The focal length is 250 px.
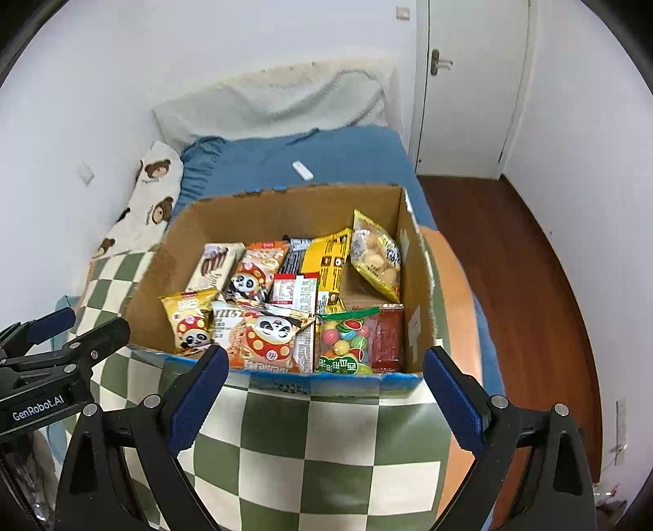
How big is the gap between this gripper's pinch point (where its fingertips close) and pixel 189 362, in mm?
142

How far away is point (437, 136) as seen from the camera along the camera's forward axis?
1.453m

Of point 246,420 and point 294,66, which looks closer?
point 246,420

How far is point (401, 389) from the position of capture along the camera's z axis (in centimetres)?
20.9

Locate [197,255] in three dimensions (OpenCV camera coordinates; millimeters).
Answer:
(-212, -34, 382)

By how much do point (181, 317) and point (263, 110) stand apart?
1417mm

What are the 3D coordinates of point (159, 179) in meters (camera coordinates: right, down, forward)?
(-0.884, -0.517, 1.062)

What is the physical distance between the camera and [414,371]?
0.223 meters

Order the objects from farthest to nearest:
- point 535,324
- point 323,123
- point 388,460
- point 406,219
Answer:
point 323,123 → point 535,324 → point 406,219 → point 388,460

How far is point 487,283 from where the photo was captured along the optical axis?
1.194m

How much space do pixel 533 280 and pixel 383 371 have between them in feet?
4.997

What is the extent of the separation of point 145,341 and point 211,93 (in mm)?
1532

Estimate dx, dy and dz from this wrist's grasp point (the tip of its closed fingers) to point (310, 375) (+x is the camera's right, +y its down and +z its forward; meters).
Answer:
(-0.012, 0.036, 0.045)

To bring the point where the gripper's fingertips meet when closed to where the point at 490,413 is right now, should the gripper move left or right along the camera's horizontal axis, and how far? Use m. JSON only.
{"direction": "right", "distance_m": 0.052}

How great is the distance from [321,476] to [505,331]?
1.244 m

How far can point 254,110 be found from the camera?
1232 mm

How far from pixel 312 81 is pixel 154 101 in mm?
1059

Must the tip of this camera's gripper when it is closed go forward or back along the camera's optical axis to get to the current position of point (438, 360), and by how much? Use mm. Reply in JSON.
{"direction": "back", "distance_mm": 36}

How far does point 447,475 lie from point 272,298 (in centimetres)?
30.1

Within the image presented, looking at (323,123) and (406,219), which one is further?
(323,123)

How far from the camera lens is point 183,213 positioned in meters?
0.349

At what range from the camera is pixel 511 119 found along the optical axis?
120.4 cm

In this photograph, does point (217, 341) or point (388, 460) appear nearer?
point (388, 460)

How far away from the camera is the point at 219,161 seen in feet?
4.096

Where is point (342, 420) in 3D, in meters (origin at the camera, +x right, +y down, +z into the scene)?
(0.019, 0.161, 0.247)

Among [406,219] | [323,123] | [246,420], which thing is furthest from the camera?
[323,123]

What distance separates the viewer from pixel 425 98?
4.002ft
